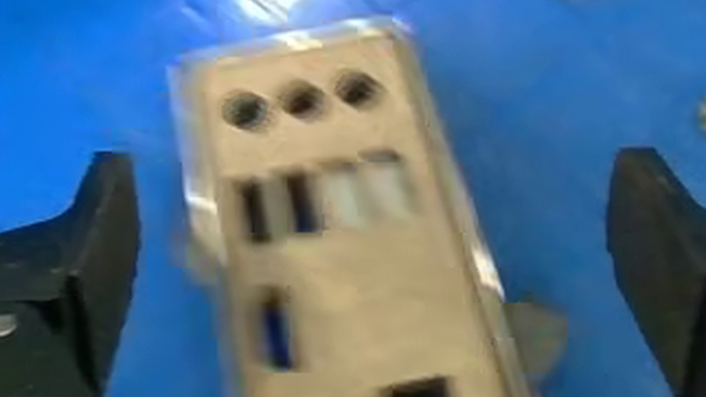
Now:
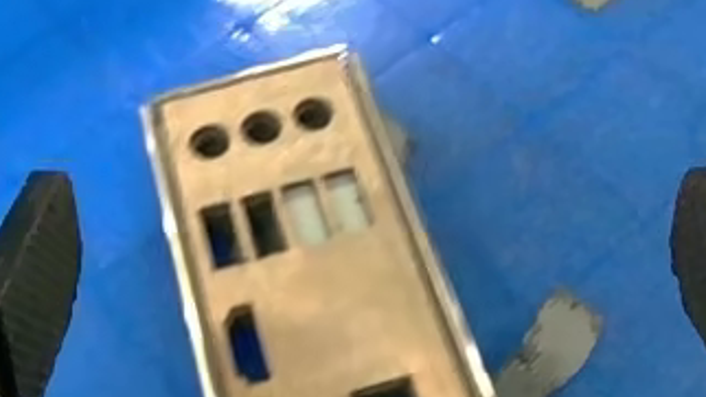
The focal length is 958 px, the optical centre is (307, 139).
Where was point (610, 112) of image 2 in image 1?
[583, 103]
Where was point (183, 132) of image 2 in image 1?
moved
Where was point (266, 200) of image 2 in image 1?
moved
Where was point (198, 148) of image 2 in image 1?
moved
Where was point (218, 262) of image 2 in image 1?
moved
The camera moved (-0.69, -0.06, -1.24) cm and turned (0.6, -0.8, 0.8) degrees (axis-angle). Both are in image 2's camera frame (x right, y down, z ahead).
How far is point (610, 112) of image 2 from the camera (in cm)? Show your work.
Same point in image 1: (583, 103)
Lens distortion: small
With the camera's turn undone = (583, 103) rotated by (-0.6, 0.8, -0.8) degrees = (597, 109)
Shift in x = 597 − 610 = -13 px
Pixels from centre = 597 − 307 = 290 px
Depth = (focal length × move right − pixels from centre × move ahead) ÷ shift = (958 × (-0.69) − 290 × (-1.24)) ÷ (-13) = (-661.02 − (-359.6)) ÷ (-13) = -301.42 ÷ (-13) = 23.2 cm
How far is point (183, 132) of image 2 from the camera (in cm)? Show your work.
Same point in image 1: it moved, so can't triangulate
Estimated depth ≈ 22.3 cm
